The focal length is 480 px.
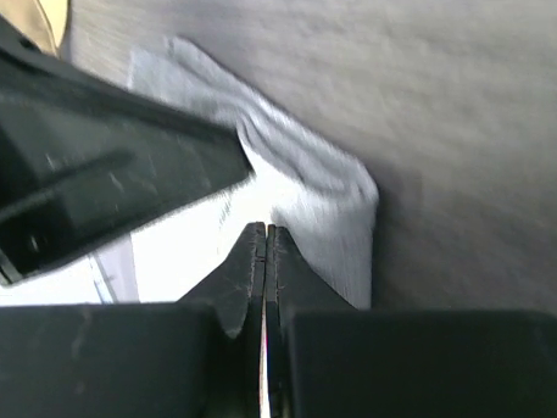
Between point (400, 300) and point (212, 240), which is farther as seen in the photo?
point (212, 240)

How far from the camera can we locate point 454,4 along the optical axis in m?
0.084

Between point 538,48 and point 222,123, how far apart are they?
103 mm

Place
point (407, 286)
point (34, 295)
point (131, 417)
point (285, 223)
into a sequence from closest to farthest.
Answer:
point (131, 417) < point (407, 286) < point (285, 223) < point (34, 295)

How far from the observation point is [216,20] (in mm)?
171

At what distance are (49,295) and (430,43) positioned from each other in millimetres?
860

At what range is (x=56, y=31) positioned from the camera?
1.504 ft

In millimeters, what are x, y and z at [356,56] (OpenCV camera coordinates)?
(18, -36, 110)

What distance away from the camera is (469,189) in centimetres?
9.2

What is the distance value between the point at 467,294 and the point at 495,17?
0.054m

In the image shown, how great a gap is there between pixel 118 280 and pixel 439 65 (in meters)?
0.528

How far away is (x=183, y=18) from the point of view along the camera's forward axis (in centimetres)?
19.8

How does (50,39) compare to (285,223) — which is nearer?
(285,223)

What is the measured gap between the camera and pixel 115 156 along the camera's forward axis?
0.146 m

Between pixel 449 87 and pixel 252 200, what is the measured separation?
0.270 feet

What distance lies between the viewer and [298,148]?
135mm

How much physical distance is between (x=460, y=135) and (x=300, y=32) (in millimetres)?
58

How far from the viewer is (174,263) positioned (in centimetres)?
24.1

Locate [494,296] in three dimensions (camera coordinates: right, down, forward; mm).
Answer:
(42, 17, 93)

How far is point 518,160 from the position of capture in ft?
0.266

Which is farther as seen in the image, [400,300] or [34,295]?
[34,295]

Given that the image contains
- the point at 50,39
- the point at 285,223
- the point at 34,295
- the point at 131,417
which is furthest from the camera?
the point at 34,295

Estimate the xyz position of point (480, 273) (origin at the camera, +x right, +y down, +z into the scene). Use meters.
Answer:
(0.040, 0.013, 0.095)
